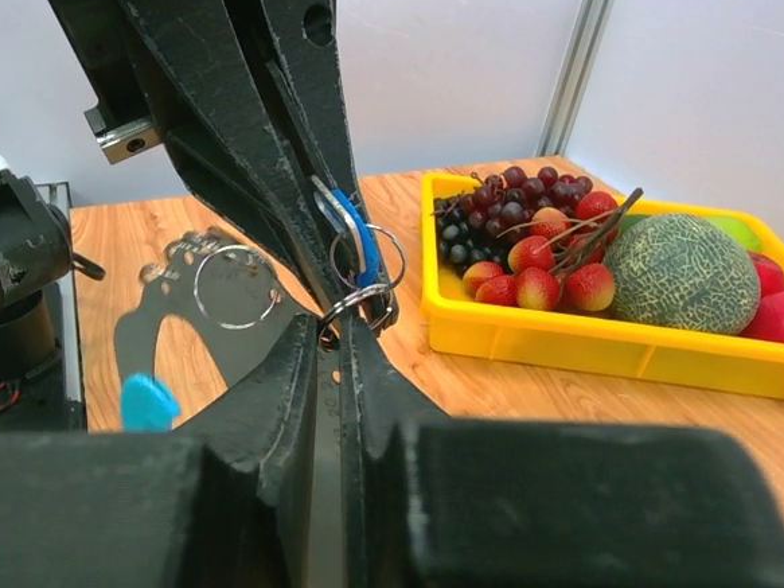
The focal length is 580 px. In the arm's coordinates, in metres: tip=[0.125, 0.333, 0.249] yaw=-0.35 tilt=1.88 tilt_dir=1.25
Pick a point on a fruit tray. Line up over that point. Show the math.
Fruit tray: at (557, 339)
Spot straight below the gripper: below the image
Gap right in the image ≈ 0.205 m
Gap up in the image ≈ 0.245 m
Image right, in the arm's axes = (cos(yaw), sin(yaw)) = (cos(-0.35), sin(-0.35)) = (0.939, -0.343)
Image up, in the arm's axes = (-sin(yaw), cos(yaw)) = (0.343, 0.939)
Move = gap right × image right + gap up × image up = 0.205 × (0.939, -0.343) + 0.245 × (0.343, 0.939) = (0.277, 0.160) m
Goal = tip + move = (0.125, 0.333) + (0.277, 0.160) = (0.402, 0.493) m
Distance to move = √(0.277² + 0.160²) = 0.320 m
Lined up before moving (within 0.02 m)? 0.320 ≥ 0.02, so no
